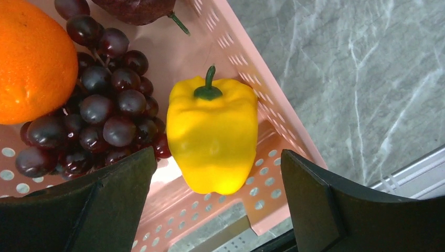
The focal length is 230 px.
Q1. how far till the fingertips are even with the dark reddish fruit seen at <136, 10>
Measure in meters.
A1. I'd say 0.068m.

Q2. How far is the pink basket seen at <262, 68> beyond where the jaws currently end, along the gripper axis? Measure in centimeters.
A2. Approximately 2.2cm.

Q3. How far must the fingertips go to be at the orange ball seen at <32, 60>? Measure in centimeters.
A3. 11.5cm in a straight line.

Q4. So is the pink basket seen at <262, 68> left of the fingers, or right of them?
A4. That's right.

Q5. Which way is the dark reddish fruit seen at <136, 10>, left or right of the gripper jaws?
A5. Left, judging by the image.

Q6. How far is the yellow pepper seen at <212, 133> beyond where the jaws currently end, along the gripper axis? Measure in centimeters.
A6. About 1.2cm, forward only.

